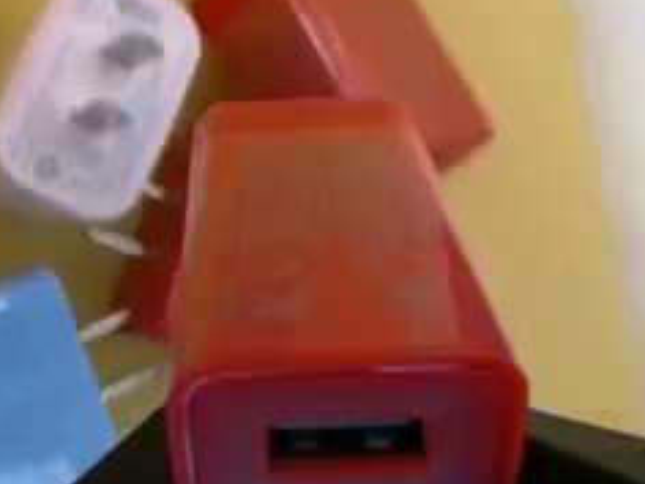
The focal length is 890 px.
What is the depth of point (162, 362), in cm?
20.3
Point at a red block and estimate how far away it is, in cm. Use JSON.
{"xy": [345, 408], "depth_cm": 6.8}
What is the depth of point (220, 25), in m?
0.189
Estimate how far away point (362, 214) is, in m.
0.086
